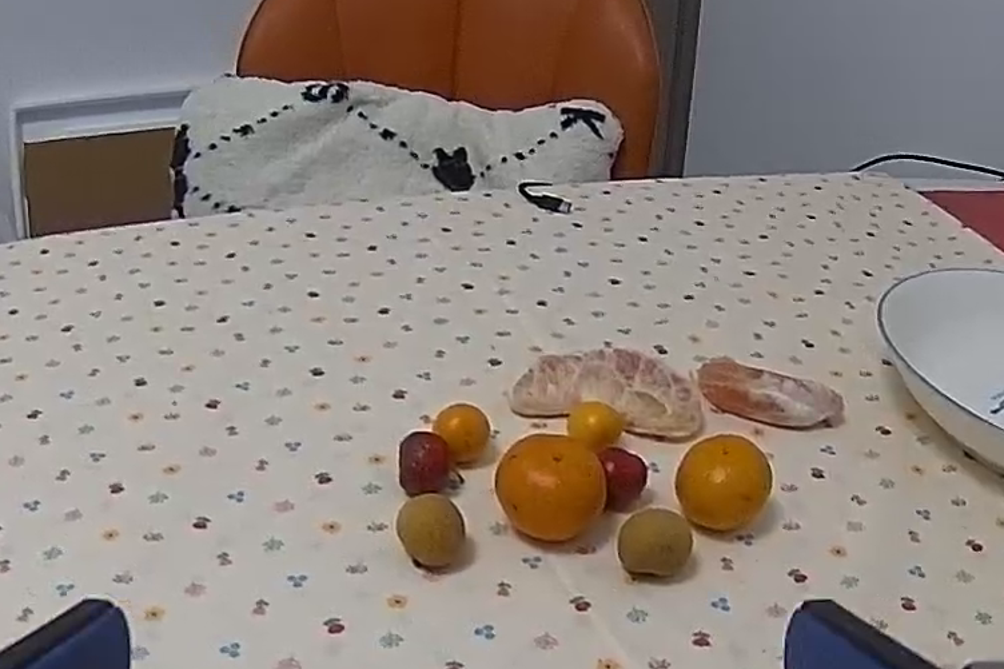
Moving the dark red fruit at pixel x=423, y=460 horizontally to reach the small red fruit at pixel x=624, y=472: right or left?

right

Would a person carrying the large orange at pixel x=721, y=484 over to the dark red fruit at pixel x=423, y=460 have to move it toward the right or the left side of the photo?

left

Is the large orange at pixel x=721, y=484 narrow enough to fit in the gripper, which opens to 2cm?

No.

